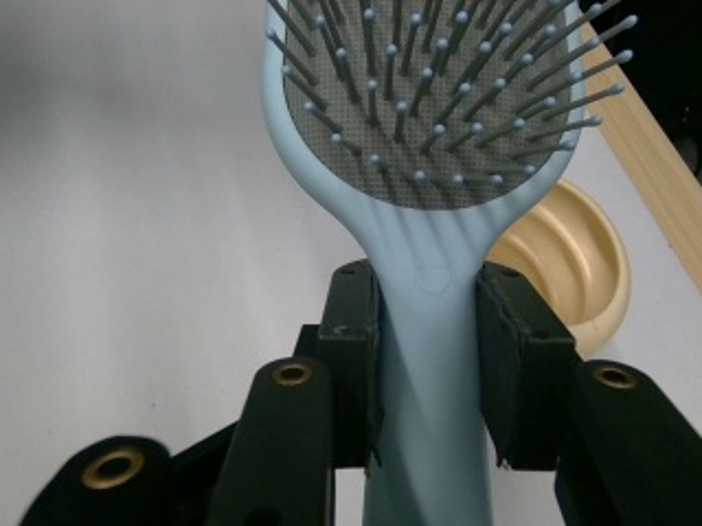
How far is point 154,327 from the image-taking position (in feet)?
0.877

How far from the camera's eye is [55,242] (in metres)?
0.280

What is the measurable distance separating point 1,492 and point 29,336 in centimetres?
7.4

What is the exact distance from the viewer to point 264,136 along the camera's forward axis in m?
0.335

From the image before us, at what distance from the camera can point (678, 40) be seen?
1.179 meters

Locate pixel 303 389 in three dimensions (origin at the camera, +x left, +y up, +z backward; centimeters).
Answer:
(0.6, -1.7, -6.5)

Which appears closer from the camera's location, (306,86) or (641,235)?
(306,86)

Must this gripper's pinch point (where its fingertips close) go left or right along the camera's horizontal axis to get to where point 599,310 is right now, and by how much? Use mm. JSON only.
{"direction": "right", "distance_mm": 96}

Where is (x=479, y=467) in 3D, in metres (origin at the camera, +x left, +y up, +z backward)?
(-0.023, -0.037, -0.084)

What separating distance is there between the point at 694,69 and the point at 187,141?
1.486 meters

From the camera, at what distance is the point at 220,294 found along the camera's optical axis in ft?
0.921

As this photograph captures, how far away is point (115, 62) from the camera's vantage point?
1.125 ft

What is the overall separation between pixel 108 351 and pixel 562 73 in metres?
0.252

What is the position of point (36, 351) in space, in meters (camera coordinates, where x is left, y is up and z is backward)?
(0.162, -0.046, -0.253)

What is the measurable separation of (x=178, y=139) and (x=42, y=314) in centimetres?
13.6

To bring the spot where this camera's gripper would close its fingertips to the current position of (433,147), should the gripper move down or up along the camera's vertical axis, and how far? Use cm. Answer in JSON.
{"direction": "up", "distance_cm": 3.0}

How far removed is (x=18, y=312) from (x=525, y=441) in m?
0.277

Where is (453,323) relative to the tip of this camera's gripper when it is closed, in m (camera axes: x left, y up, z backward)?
(-0.004, -0.005, 0.023)

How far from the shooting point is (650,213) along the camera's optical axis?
0.360 m

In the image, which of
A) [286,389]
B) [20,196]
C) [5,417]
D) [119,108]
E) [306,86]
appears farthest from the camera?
[119,108]

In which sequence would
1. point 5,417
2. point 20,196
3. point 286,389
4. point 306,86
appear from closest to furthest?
point 286,389 < point 306,86 < point 5,417 < point 20,196

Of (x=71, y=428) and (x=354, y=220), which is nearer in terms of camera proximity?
(x=354, y=220)

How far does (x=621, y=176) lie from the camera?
0.373 metres

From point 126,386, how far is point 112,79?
21.3 centimetres

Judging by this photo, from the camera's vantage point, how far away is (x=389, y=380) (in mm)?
87

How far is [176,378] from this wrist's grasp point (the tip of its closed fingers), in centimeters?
18.9

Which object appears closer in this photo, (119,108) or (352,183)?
(352,183)
